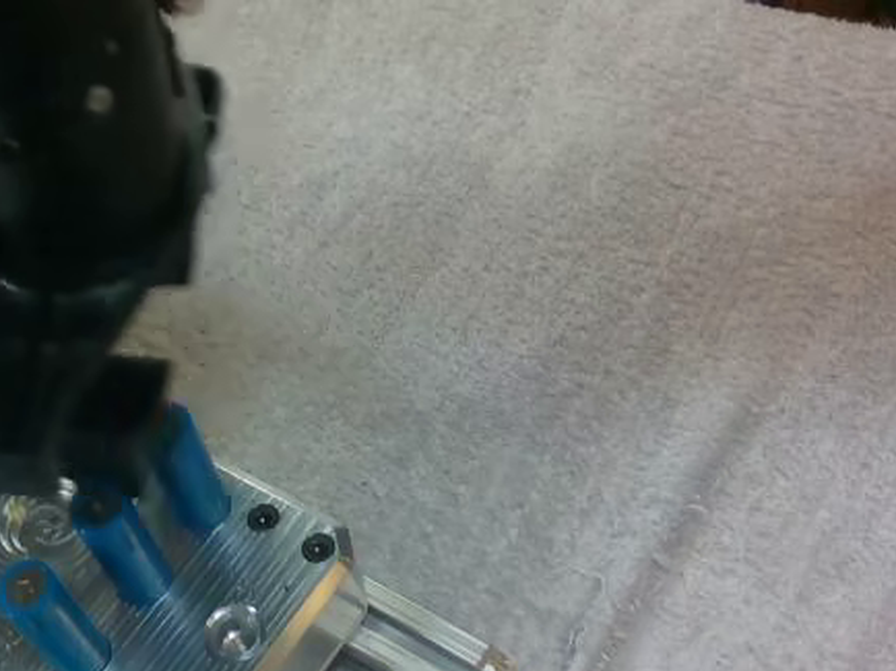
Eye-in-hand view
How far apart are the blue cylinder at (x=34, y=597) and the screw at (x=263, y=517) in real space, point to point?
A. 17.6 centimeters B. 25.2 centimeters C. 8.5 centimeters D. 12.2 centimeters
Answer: C
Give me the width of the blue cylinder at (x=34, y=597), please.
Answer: 1.7 centimeters
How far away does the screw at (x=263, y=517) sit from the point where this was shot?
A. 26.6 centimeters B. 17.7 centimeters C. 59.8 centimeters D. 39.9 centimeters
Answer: D
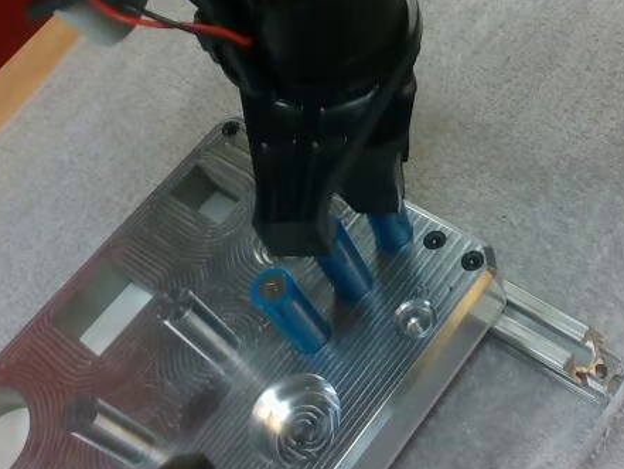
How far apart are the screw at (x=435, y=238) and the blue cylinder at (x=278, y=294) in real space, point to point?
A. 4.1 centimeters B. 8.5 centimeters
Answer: B
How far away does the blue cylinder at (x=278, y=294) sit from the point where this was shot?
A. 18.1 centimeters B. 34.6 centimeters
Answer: B
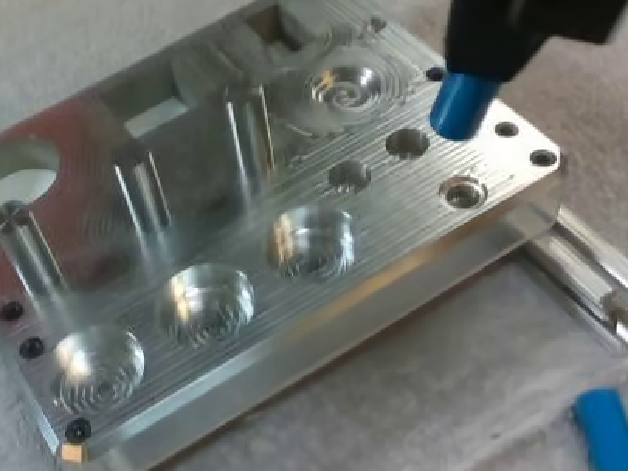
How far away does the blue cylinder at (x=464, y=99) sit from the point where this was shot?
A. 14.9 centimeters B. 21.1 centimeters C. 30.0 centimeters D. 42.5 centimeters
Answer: C
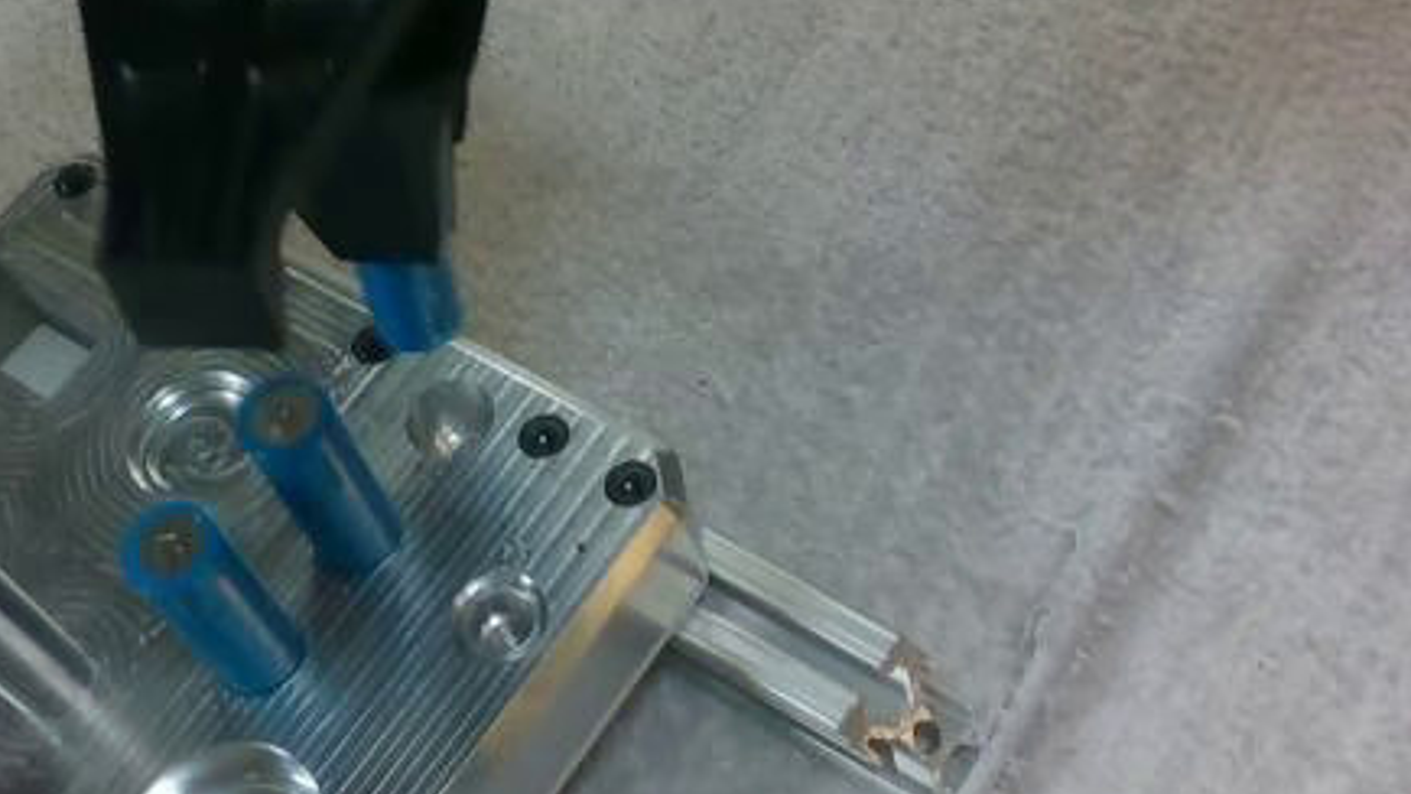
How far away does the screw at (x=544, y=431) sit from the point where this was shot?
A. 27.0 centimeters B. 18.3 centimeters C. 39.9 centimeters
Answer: C
